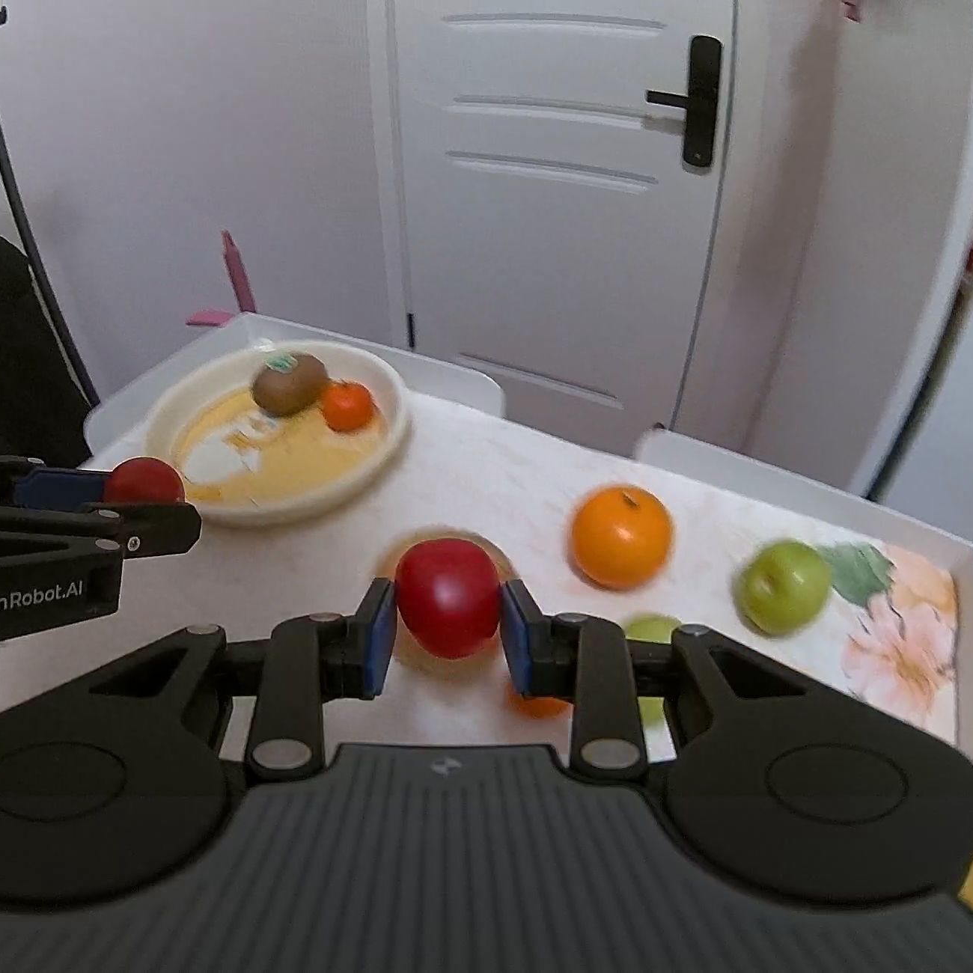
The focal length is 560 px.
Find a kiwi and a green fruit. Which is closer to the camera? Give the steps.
Kiwi: at (288, 383), depth ≈ 39.8 cm
Green fruit: at (783, 586), depth ≈ 24.6 cm
Depths: 24.6 < 39.8
Answer: green fruit
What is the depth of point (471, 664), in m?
0.267
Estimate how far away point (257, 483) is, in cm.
36.2
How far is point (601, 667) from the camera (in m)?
0.080
